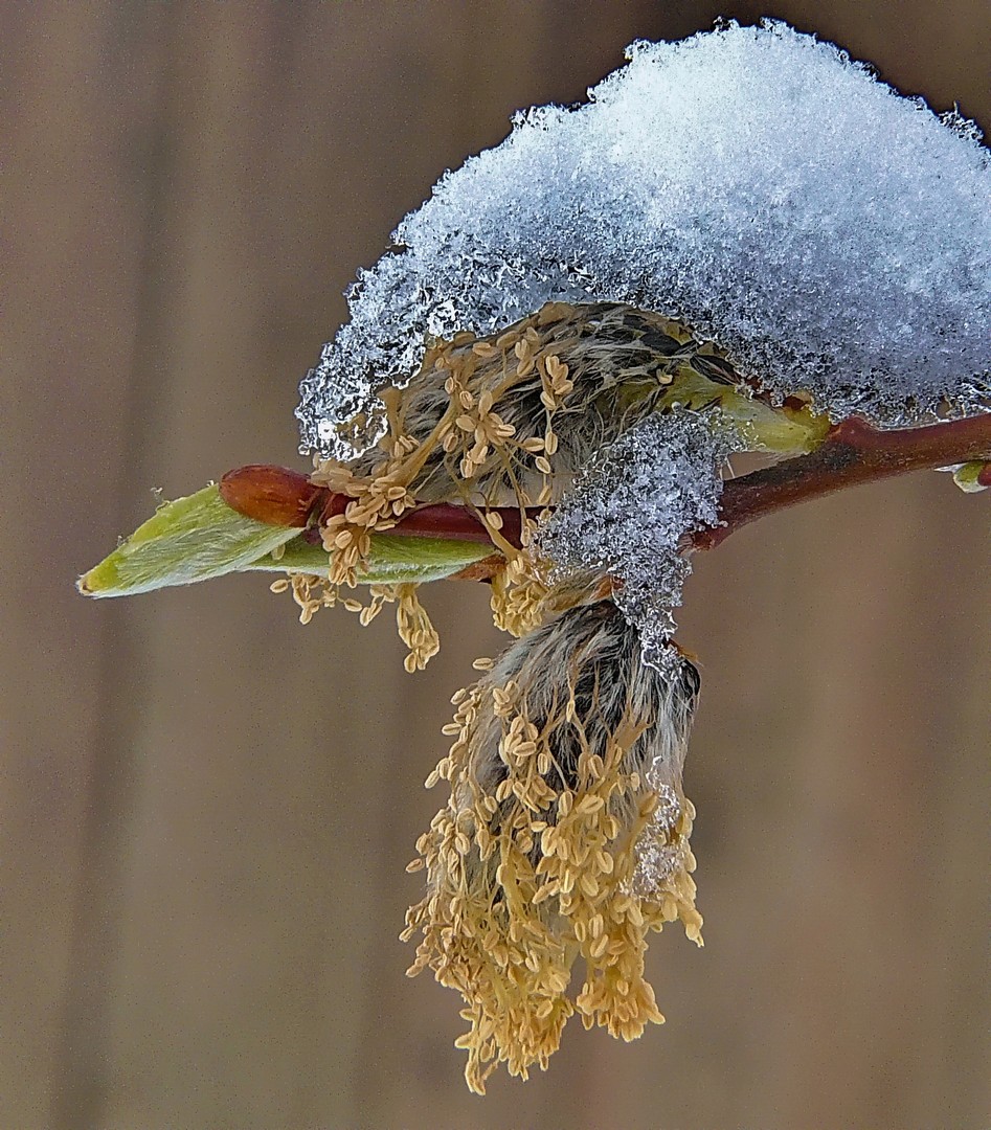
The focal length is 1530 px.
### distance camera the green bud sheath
8.0 cm

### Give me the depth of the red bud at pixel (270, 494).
7.9 cm

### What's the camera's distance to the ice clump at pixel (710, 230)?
8.3 cm

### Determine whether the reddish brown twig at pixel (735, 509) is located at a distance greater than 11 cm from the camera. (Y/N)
N

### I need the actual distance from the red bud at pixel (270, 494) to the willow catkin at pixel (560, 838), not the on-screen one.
2.5 cm

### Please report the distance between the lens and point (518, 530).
8.6 cm

